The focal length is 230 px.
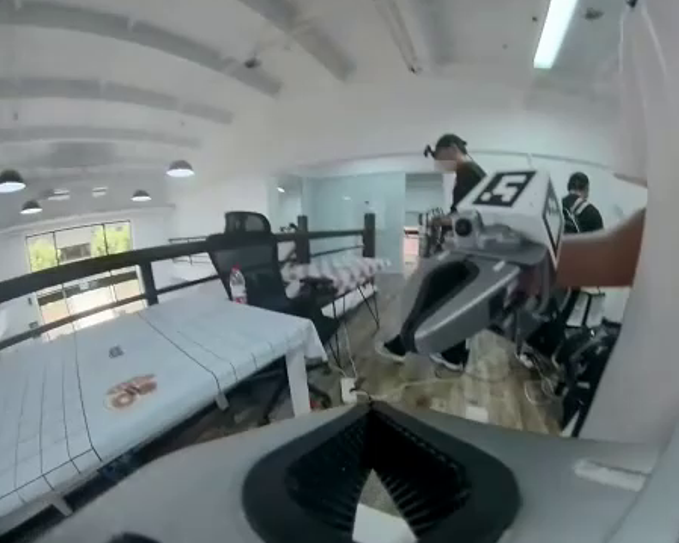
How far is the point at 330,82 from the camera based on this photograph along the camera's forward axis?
342.0cm

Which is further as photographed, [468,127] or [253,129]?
[253,129]

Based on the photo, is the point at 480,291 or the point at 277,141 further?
the point at 277,141

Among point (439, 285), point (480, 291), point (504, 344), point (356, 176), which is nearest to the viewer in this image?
point (480, 291)

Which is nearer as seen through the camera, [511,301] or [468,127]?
[511,301]

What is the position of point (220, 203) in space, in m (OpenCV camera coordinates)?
(-2.611, -1.510, 4.737)

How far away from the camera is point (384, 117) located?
10.302 ft

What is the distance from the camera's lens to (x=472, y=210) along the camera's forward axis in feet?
0.64

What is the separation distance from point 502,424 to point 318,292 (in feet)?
4.87

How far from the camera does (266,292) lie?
1494 millimetres

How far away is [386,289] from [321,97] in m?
3.52

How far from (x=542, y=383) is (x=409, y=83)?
4115 millimetres

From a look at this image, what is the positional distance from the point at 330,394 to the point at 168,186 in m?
6.77

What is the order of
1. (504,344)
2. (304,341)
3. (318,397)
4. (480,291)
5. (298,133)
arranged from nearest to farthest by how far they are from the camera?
(480,291), (304,341), (318,397), (504,344), (298,133)

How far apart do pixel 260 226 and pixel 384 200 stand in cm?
319.0

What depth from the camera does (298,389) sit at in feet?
2.72

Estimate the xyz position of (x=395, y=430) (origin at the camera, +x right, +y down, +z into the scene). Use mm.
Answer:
(23, 67, 81)

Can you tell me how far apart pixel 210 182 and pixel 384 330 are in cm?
494.9

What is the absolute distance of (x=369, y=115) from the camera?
3234 millimetres

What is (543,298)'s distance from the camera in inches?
6.09

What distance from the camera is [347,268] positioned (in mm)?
1864

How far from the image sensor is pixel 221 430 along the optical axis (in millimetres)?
1102

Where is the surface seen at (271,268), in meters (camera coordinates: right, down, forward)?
(-0.469, -0.025, 1.563)
